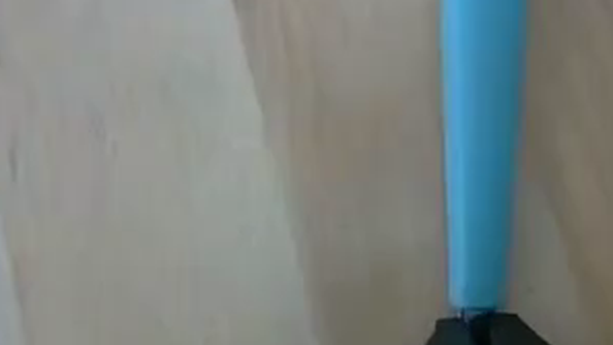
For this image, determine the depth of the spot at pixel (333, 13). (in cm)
The spot at pixel (333, 13) sits about 10.8 centimeters away.
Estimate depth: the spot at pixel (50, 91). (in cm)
Its depth is about 11.0 centimeters.
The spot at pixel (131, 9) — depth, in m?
0.112 meters from the camera.
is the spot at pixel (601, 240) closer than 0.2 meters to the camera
yep
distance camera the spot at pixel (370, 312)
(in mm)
The depth is 97 millimeters.
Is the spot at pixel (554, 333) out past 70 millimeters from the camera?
yep
